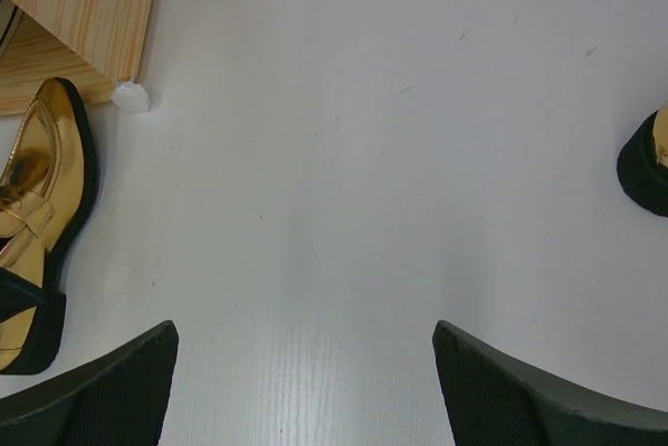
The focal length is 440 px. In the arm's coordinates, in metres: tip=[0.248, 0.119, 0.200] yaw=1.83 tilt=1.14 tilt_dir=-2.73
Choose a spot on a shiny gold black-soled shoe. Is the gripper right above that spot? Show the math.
Shiny gold black-soled shoe: at (13, 240)
Where the gripper would land: (388, 357)
Gap right in the picture ≈ -0.320 m
Gap up in the picture ≈ 0.108 m
Picture right, in the arm's axes = (cos(yaw), sin(yaw)) = (cos(1.83), sin(1.83)) = (-0.256, 0.967)
Picture up, in the arm's axes = (-sin(yaw), cos(yaw)) = (-0.967, -0.256)
Move = gap right × picture right + gap up × picture up = -0.320 × (-0.256, 0.967) + 0.108 × (-0.967, -0.256) = (-0.023, -0.337) m
Goal = tip + move = (0.248, 0.119) + (-0.023, -0.337) = (0.225, -0.218) m
Length of the move = √((-0.023)² + (-0.337)²) = 0.338 m
Lined up (within 0.02 m)? 0.338 ≥ 0.02, so no
